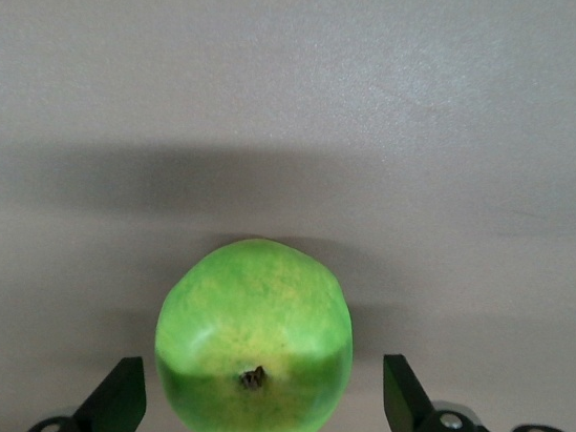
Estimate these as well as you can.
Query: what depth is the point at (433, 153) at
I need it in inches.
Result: Estimated at 7.1 in.
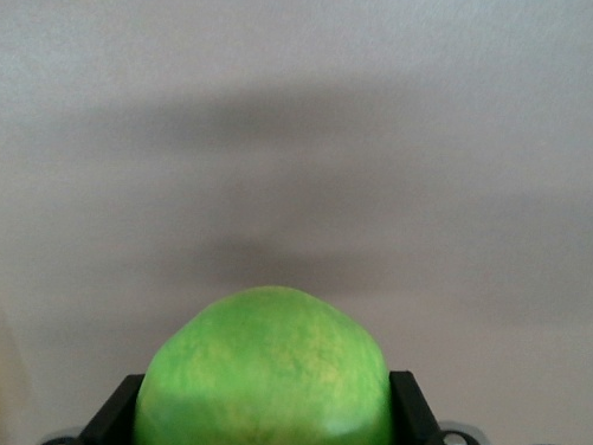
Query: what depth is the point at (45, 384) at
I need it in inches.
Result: Estimated at 14.2 in.
